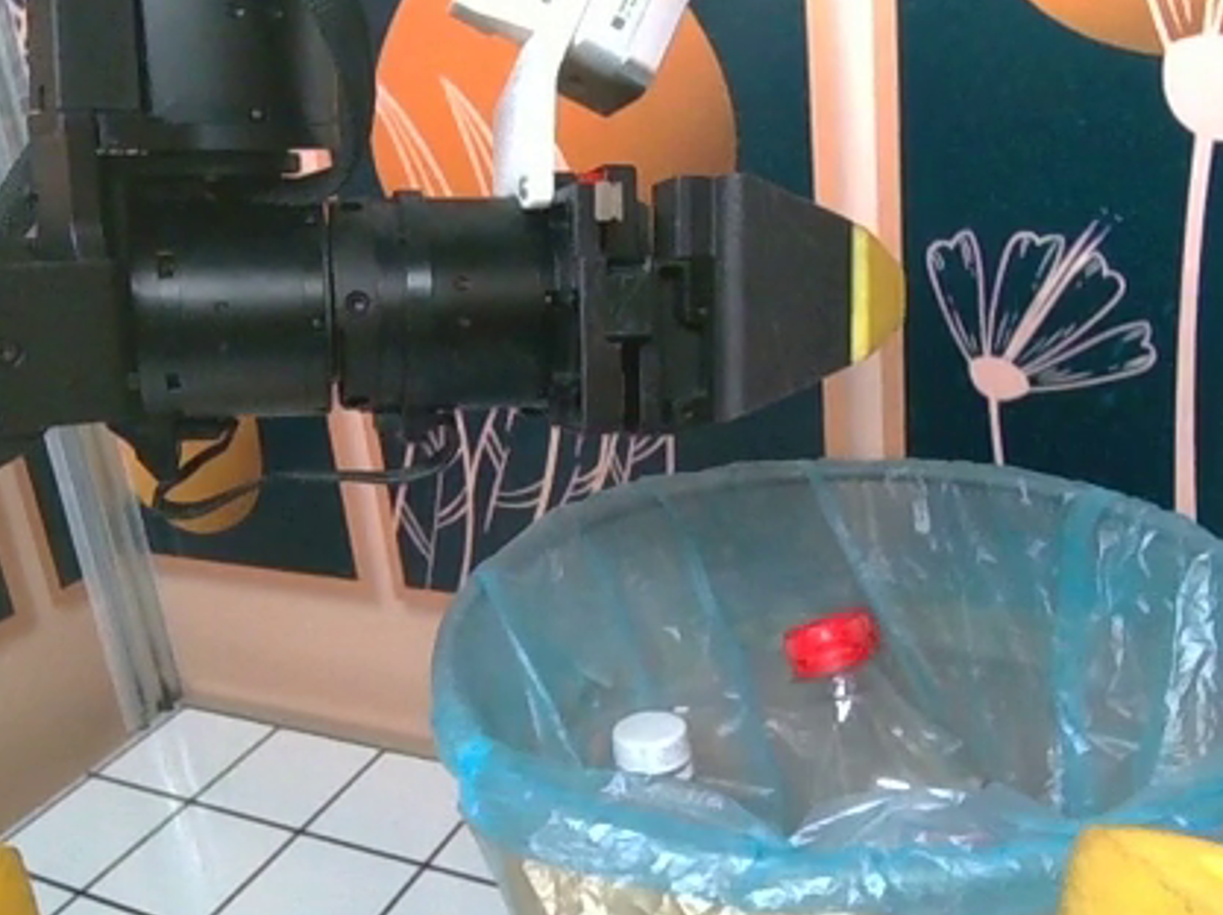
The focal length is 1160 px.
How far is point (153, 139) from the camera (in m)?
0.26
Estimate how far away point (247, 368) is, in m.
0.27
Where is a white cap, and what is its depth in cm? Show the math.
Pixel: (649, 740)
Edge pixels: (614, 743), (687, 743)
Span in the image = 687 - 614 = 73 px
True span ≈ 2.8 cm
Depth = focal length × true span / span in the image = 1160 × 2.8 / 73 = 44.5 cm
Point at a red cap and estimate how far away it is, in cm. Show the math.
Pixel: (831, 643)
Edge pixels: (789, 661), (879, 627)
Span in the image = √((879 - 789)² + (661 - 627)²) = 96 px
True span ≈ 3.9 cm
Depth = focal length × true span / span in the image = 1160 × 3.9 / 96 = 47.1 cm
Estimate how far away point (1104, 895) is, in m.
0.09
